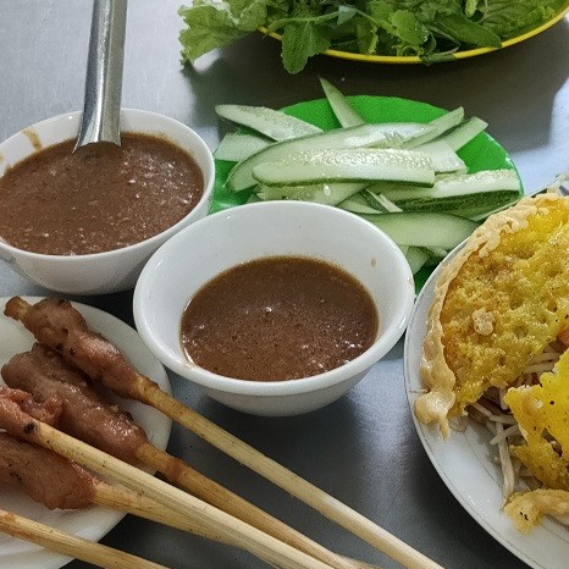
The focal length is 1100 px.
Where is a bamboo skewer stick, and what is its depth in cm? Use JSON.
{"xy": [283, 478], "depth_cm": 38.9}
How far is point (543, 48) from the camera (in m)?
0.680
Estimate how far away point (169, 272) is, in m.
0.437
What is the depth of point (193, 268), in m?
0.446
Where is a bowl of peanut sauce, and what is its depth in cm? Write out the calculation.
Location: (274, 304)
Edge pixels: (134, 316), (413, 292)
Apparent size = sqrt((413 - 134)^2 + (316 - 292)^2) = 280 px
Actual size ≈ 11.2 cm
Distance = focal length * actual size / apparent size = 1100 * 11.2 / 280 = 44.0 cm
